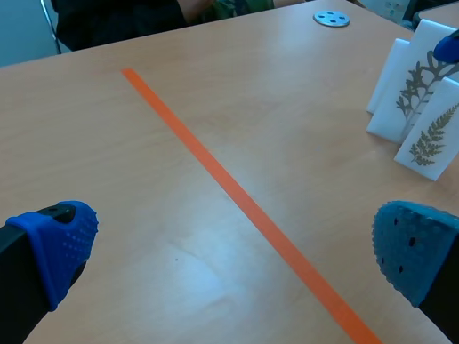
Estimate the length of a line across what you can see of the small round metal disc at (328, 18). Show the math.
Physical span ≈ 6.8 cm
Opposite edges: (313, 16), (348, 21)
Span in pixels = √((348 - 313)² + (21 - 16)²) = 35 px
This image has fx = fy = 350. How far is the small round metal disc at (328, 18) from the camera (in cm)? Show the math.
Distance = focal length · physical span / span in pixels = 350 · 6.8 / 35 = 68.0 cm
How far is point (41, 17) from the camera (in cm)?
93.8
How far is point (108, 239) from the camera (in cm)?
34.0
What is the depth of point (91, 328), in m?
0.28
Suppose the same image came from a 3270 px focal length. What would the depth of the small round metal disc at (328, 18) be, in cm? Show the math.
Distance = focal length · physical span / span in pixels = 3270 · 6.8 / 35 = 635.3 cm
